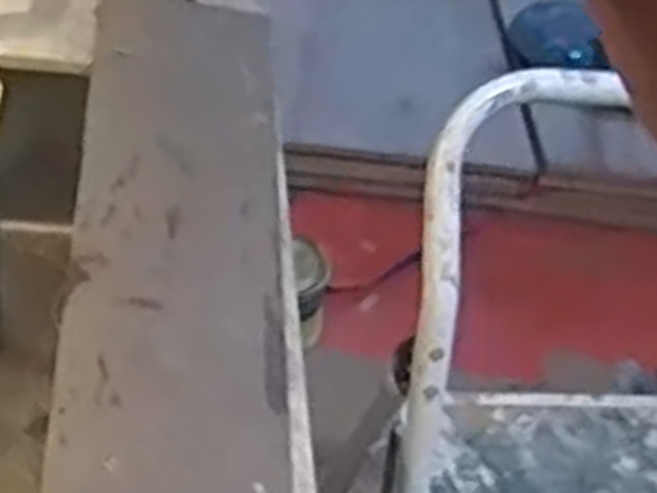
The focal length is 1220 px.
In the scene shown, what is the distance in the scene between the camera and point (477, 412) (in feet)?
3.68

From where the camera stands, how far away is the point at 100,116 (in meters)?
1.04

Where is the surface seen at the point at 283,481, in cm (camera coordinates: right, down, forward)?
(-2.9, 15.0, 77.8)

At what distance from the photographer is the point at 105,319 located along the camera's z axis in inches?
33.23

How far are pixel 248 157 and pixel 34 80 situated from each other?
0.22 meters

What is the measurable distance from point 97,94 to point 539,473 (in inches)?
19.96

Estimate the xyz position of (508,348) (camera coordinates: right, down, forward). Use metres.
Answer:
(0.328, 0.190, 2.308)

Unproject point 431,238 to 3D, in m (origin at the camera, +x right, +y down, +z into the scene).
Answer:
(0.075, -0.006, 0.919)

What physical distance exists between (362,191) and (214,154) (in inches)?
54.59

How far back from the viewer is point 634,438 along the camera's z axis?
3.708 feet

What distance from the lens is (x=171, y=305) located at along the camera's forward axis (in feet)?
2.89

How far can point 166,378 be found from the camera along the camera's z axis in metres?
0.83

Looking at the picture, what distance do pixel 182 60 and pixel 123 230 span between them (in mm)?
257

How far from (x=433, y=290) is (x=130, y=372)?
23.7 cm

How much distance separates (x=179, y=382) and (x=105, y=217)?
17.3 centimetres

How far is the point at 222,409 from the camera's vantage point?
2.699ft

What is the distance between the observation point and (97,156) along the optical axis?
3.265ft

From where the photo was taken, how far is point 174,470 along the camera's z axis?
768 mm
